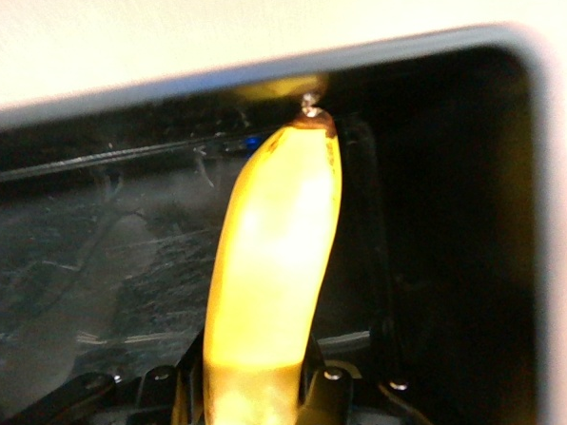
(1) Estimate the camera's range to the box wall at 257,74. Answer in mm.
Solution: about 96 mm
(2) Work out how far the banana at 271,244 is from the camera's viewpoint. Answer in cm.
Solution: about 10.0 cm
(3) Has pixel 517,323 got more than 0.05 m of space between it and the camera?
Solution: yes
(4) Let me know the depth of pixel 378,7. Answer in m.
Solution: about 0.163 m
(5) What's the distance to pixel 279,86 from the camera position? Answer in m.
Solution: about 0.101 m
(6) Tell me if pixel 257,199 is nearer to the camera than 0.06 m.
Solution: no
